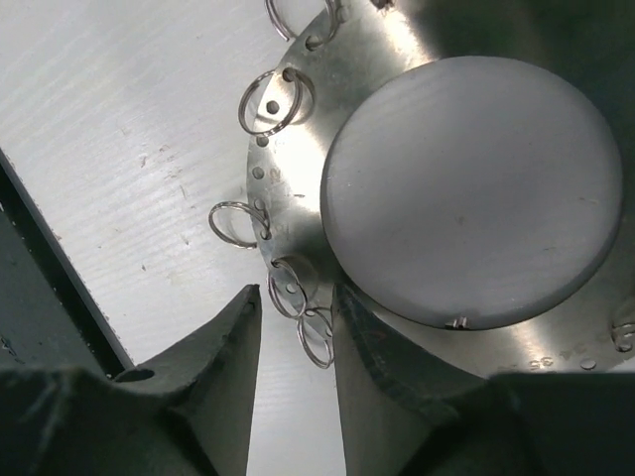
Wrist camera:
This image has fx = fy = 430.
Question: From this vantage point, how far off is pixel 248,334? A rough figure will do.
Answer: 11 centimeters

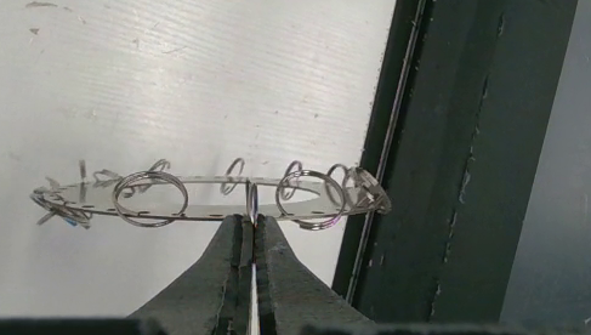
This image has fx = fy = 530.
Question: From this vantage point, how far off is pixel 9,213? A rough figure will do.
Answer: 31 centimeters

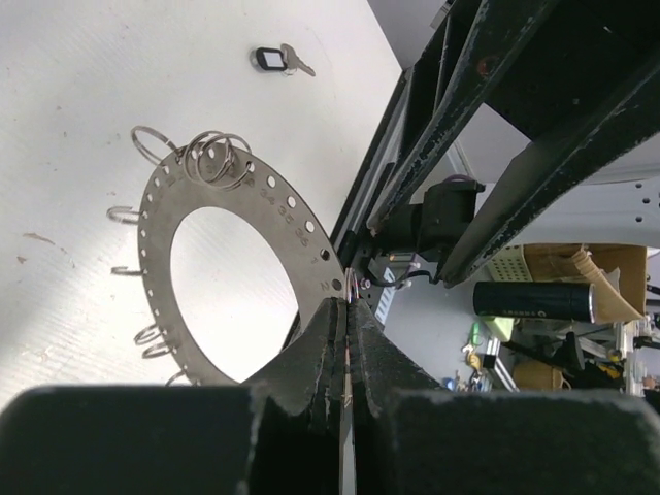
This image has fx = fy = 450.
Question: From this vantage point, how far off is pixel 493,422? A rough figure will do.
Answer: 3 centimeters

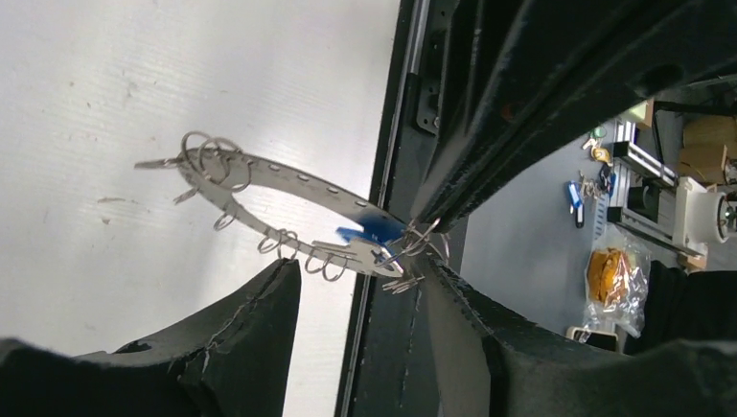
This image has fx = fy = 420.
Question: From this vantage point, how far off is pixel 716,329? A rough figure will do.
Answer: 88 centimeters

